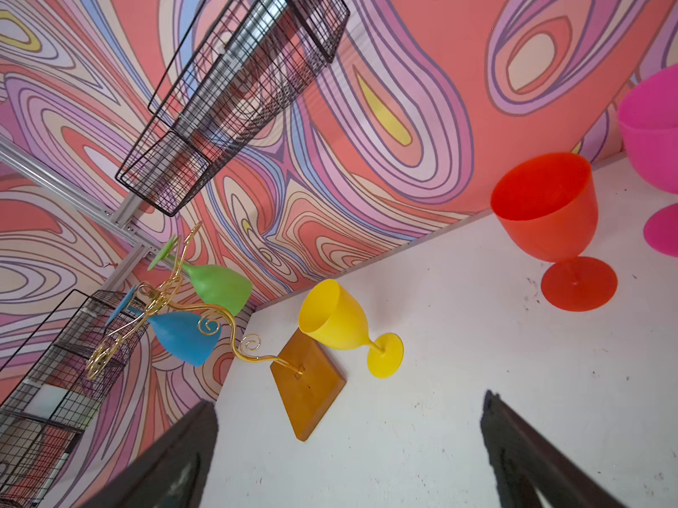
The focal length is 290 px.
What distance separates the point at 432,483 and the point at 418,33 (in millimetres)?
547

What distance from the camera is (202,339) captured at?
536 mm

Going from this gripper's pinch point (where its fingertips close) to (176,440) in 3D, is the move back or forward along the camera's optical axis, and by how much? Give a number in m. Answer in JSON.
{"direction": "back", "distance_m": 0.018}

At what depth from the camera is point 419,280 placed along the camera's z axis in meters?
0.537

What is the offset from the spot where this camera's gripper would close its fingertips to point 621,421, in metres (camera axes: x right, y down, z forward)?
(0.266, 0.098, 0.169)

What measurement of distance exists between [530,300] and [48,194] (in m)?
1.063

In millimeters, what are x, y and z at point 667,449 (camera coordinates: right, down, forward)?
(280, 155, 237)

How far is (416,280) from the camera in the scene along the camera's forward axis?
54.4cm

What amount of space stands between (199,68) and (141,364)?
688 mm

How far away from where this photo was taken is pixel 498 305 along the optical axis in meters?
0.405

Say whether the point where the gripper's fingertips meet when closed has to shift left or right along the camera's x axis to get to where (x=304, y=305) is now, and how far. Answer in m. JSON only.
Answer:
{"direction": "left", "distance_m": 0.054}

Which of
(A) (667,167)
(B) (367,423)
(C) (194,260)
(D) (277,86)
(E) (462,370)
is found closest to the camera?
(A) (667,167)

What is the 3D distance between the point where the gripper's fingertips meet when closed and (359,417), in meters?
0.415

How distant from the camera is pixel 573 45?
1.185ft

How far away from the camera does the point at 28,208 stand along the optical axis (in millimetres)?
688

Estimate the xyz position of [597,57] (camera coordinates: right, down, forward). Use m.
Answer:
(0.338, -0.240, 0.364)

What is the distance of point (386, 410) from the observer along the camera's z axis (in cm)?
43.4

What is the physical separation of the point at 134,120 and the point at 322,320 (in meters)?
0.549

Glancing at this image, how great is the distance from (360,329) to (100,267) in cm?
74.0

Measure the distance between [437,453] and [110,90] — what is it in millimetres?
798

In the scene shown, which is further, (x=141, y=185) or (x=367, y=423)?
(x=141, y=185)

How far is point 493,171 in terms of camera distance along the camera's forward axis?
49.7 centimetres

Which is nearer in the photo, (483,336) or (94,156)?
(483,336)

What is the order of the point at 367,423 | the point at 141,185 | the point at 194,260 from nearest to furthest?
the point at 367,423 < the point at 141,185 < the point at 194,260

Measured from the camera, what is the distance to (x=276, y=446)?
21.51 inches

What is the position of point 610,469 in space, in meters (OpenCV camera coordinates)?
(0.245, 0.181, 0.251)

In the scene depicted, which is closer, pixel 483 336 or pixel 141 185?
pixel 483 336
